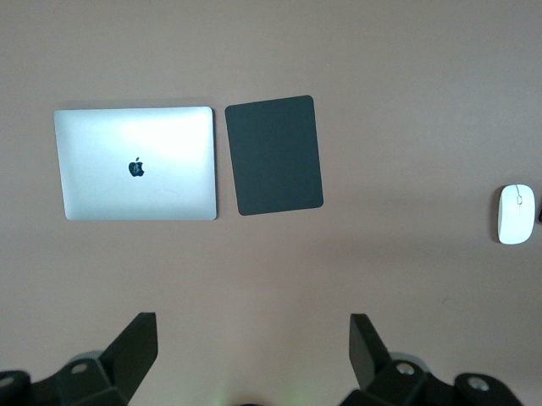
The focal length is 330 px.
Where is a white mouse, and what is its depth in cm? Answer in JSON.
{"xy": [517, 203], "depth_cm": 59.0}
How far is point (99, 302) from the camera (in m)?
0.680
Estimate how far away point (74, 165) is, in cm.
63.0
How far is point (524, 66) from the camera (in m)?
0.573
